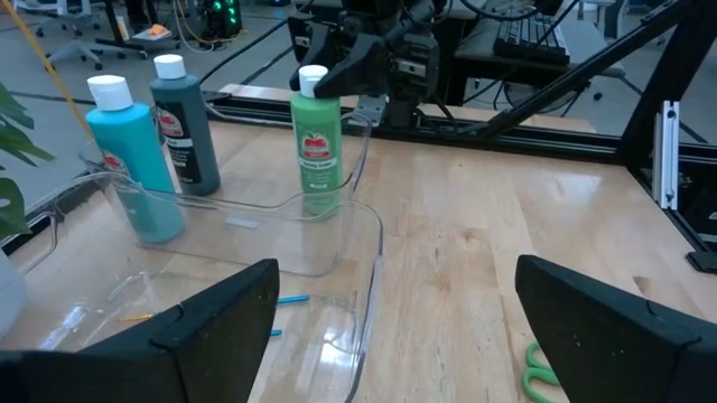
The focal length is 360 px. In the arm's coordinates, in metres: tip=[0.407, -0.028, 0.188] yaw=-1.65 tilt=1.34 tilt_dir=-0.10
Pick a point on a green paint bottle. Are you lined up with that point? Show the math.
Green paint bottle: pixel (317, 146)
Going straight down, the gripper lands: below the image
Offset right in the image ≈ -0.049 m
Offset up in the image ≈ 0.255 m
Image right, in the arm's axes = (cos(yaw), sin(yaw)) = (cos(-1.65), sin(-1.65)) = (-0.079, -0.997)
Image up, in the arm's axes = (-sin(yaw), cos(yaw)) = (0.997, -0.079)
Move = offset right × image right + offset up × image up = -0.049 × (-0.079, -0.997) + 0.255 × (0.997, -0.079) = (0.258, 0.029) m
New position = tip + move = (0.407, -0.028) + (0.258, 0.029) = (0.665, 0.001) m
Distance to move = √(0.258² + 0.029²) = 0.260 m
Lined up (within 0.02 m)? 0.260 ≥ 0.02, so no
